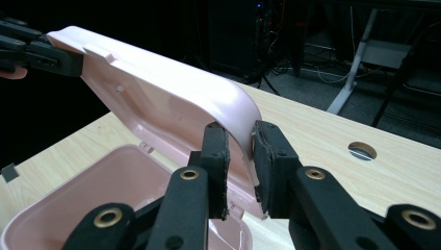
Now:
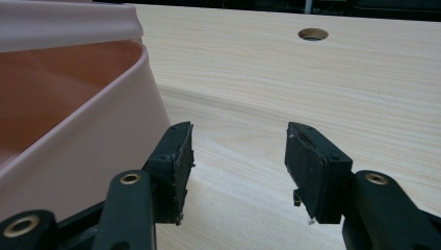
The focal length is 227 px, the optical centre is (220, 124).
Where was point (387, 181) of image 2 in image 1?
on the gripper
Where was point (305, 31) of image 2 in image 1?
[354, 143]
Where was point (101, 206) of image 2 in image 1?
on the gripper
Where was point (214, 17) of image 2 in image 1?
[273, 105]
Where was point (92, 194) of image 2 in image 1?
out of view
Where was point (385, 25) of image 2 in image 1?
[434, 156]
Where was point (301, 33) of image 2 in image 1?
[350, 145]
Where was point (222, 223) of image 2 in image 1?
out of view
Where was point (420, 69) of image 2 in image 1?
out of view
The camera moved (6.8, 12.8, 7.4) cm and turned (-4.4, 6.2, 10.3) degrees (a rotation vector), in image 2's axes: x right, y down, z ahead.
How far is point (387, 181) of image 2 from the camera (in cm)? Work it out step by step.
Same point in image 1: it moves with the camera, so can't triangulate
Estimated depth ≈ 6.6 cm
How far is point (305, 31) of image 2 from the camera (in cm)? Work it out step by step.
Same point in image 1: (354, 143)
Lens distortion: small
With the camera's turn undone = (354, 143) rotated by (4.4, -6.2, -10.3) degrees = (323, 104)
Parallax in y = 104 − 31 = 73 px
Pixels from centre = 104 − 124 = -20 px
Depth = (focal length × move down − pixels from centre × move ahead) ÷ parallax = (227 × 12.8 − (-20) × 7.4) ÷ 73 = (2905.6 − (-148)) ÷ 73 = 3053.6 ÷ 73 = 41.8 cm
